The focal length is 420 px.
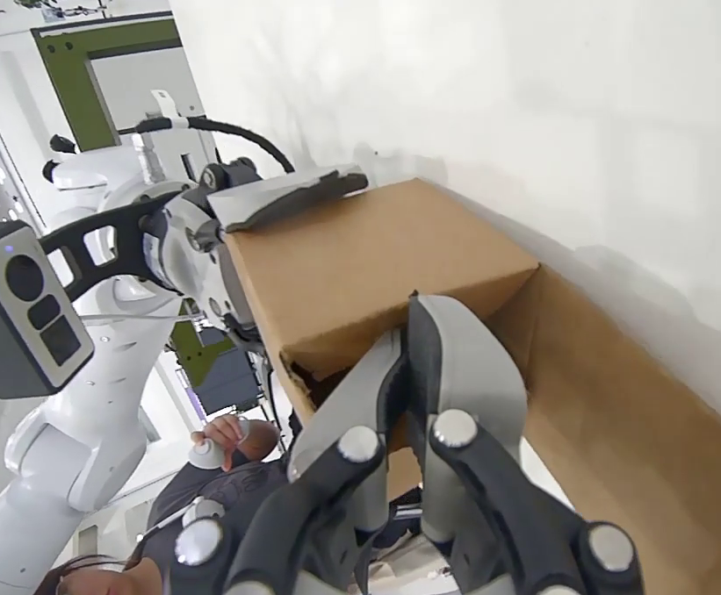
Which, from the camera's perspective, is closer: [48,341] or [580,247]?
[580,247]

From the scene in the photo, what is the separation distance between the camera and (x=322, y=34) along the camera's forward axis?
222mm

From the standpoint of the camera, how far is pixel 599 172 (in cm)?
10.8

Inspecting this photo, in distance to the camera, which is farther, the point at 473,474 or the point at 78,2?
the point at 78,2

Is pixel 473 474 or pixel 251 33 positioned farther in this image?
pixel 251 33

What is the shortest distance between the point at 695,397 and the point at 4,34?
7.299 m

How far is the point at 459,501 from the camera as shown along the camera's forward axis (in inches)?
3.07

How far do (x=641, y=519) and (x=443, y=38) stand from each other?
17.0 centimetres

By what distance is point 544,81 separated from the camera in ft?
0.377

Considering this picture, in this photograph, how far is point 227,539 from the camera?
72 mm

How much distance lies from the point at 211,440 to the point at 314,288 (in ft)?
2.841

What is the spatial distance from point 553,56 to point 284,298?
0.103 m

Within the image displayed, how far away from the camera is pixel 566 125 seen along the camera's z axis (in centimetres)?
11.3

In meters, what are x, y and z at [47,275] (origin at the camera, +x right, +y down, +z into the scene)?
(-0.127, -0.009, 0.184)

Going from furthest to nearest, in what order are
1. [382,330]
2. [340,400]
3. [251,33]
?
[251,33]
[382,330]
[340,400]

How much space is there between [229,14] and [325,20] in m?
0.166

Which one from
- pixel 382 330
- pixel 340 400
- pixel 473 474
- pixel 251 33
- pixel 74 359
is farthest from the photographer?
pixel 251 33

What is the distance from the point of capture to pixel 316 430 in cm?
9.3

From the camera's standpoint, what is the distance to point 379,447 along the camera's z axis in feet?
0.272

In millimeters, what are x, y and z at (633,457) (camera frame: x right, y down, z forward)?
(77, 46, 105)

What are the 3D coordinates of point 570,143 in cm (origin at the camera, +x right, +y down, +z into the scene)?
(6.0, -4.5, 11.4)

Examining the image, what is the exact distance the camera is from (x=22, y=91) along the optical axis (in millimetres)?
5485

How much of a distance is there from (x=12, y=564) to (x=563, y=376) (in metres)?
0.565
